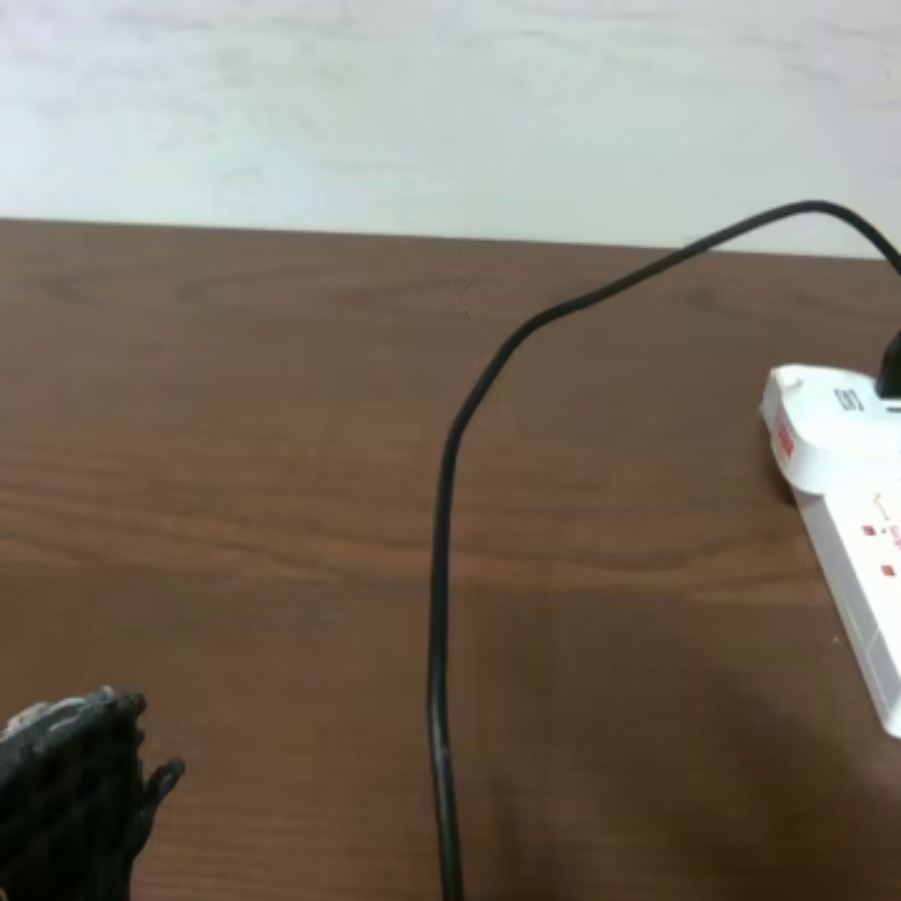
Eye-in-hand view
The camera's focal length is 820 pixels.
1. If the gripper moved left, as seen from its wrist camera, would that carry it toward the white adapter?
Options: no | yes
no
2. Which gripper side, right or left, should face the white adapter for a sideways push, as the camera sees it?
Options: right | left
right
